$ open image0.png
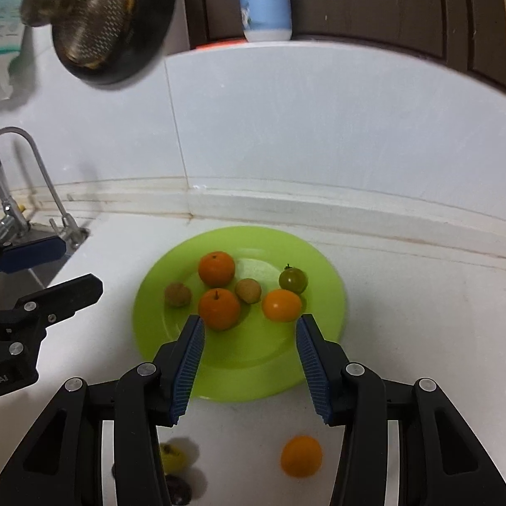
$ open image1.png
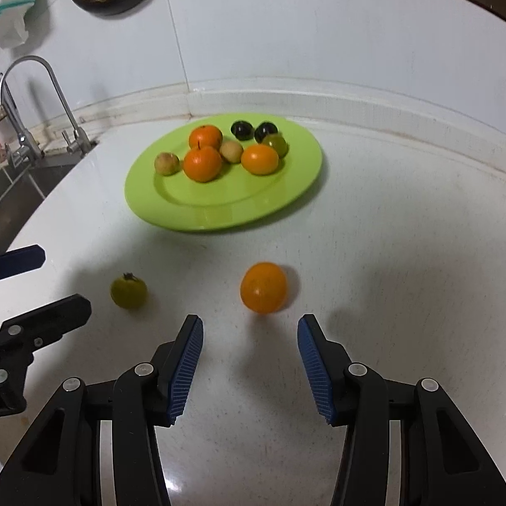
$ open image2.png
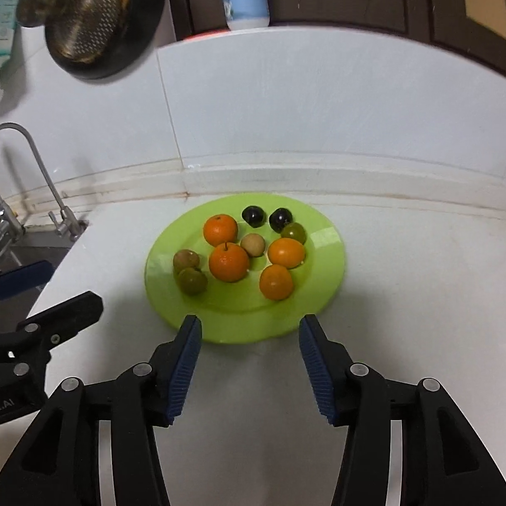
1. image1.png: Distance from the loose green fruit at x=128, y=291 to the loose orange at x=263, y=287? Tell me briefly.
Approximately 9.8 cm.
